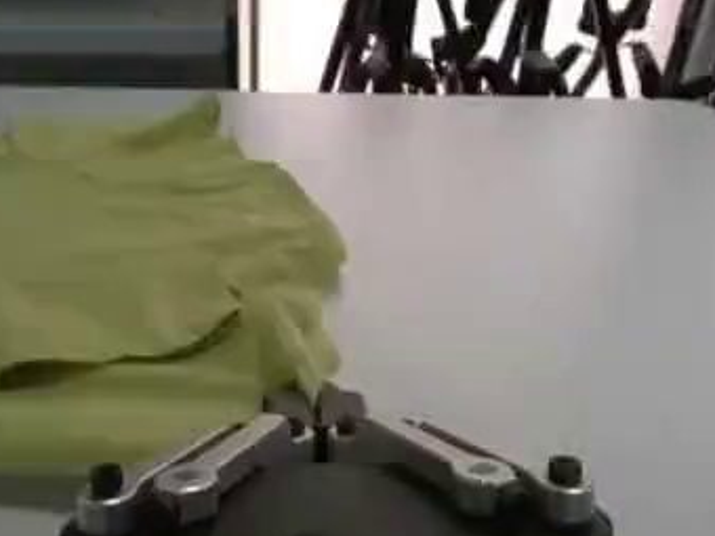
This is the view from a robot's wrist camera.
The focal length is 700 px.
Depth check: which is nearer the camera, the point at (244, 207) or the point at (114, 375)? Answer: the point at (114, 375)
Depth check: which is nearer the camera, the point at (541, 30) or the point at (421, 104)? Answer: the point at (421, 104)
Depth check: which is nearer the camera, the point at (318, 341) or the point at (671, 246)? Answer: the point at (318, 341)
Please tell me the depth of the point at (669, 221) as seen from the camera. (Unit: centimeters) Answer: 41.2 centimeters
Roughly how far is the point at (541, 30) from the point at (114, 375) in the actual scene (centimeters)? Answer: 115.7 centimeters
